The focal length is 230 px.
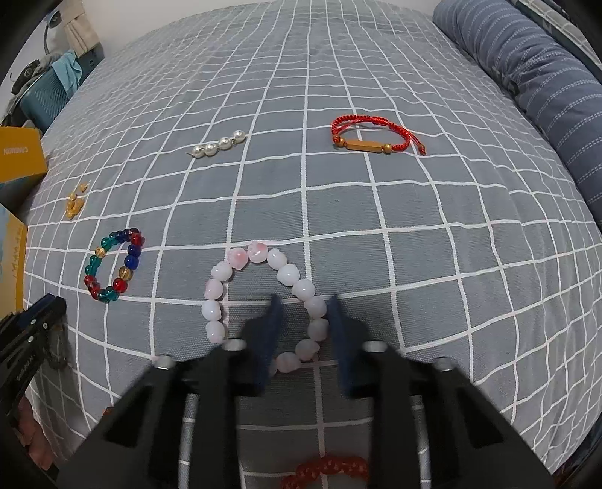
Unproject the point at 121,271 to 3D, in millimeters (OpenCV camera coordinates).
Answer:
(-128, 18, 121)

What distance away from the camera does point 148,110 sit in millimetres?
239

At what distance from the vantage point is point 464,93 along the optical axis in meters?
0.260

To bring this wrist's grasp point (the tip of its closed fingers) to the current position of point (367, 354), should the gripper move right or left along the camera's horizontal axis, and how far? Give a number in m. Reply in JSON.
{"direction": "right", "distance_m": 0.020}

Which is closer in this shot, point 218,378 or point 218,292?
point 218,378

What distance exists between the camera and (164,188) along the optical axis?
0.163 meters

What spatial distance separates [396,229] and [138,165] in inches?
9.57

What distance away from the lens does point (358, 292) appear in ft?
0.408

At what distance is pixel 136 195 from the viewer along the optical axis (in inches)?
6.36

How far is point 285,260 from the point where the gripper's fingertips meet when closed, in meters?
0.031

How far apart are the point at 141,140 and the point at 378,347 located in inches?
11.85

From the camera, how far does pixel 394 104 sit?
21.6 centimetres

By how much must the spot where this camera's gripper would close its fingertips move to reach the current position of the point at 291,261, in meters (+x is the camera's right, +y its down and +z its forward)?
(-0.010, -0.027, 0.004)

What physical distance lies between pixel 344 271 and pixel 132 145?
0.900 feet

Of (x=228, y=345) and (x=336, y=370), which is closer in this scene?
(x=228, y=345)

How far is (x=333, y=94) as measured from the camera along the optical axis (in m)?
0.225

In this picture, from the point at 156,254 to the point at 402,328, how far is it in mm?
161

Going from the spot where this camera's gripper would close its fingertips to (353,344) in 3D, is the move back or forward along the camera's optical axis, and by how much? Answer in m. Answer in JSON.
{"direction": "back", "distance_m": 0.048}

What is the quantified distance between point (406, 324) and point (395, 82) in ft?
1.039

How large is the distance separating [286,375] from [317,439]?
0.140ft

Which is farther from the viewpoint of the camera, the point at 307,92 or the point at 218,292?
the point at 307,92

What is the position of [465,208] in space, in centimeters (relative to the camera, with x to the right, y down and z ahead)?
(12.1, -2.8, 14.6)

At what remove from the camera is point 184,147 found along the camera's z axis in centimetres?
18.7

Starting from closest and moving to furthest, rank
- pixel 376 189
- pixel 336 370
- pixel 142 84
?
pixel 336 370, pixel 376 189, pixel 142 84

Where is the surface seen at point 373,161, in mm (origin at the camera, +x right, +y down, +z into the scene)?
(51, -65, 165)

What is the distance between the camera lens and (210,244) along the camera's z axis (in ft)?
0.453

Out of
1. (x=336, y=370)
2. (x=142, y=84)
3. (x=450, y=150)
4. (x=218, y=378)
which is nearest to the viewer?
(x=218, y=378)
